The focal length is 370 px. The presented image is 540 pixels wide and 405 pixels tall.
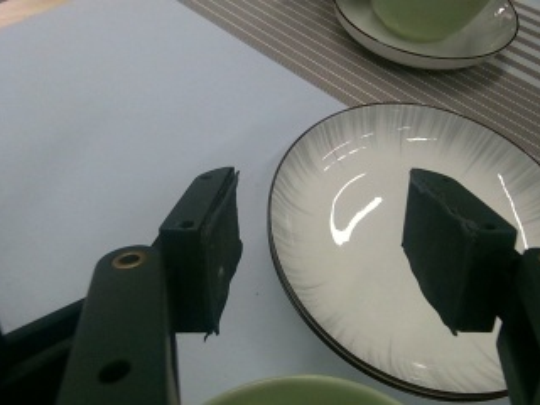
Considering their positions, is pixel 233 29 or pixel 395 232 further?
pixel 233 29

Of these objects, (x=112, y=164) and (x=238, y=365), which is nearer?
(x=238, y=365)

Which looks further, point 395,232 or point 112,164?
point 112,164

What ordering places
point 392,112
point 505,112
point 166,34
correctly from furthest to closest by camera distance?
point 166,34 → point 505,112 → point 392,112

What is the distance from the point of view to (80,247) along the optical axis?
0.232m

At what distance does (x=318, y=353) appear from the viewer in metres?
0.197

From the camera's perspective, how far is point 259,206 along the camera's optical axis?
0.248 metres

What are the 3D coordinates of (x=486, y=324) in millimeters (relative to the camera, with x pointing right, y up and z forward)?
(49, -28, 78)

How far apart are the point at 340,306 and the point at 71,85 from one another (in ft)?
0.908

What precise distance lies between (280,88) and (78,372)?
0.289 meters

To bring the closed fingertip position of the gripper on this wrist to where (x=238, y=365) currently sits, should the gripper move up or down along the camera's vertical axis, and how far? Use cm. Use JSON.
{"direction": "down", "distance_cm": 7.8}

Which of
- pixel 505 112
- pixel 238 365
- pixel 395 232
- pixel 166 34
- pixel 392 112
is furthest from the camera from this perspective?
pixel 166 34

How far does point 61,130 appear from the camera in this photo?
0.284 metres

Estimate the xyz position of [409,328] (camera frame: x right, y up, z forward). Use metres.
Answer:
(0.076, -0.068, 0.193)

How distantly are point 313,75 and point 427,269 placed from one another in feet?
0.869

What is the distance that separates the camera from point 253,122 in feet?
0.954

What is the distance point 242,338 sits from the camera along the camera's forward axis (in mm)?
202

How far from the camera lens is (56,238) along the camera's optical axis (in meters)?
0.235

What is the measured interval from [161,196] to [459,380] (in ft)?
0.670

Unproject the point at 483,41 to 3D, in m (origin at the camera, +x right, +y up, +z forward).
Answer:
(0.204, 0.154, 0.332)

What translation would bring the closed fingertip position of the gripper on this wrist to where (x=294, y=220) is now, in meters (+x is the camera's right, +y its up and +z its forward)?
(-0.003, -0.003, 0.105)

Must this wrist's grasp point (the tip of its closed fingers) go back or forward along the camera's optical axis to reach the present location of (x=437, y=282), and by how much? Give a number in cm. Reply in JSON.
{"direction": "back", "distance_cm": 2.5}

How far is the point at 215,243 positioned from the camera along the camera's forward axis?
0.283 feet

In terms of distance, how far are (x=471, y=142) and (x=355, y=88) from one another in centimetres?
11.3

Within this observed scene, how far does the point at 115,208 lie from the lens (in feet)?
0.811

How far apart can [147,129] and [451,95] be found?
0.256m

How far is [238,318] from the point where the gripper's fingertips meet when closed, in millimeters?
117
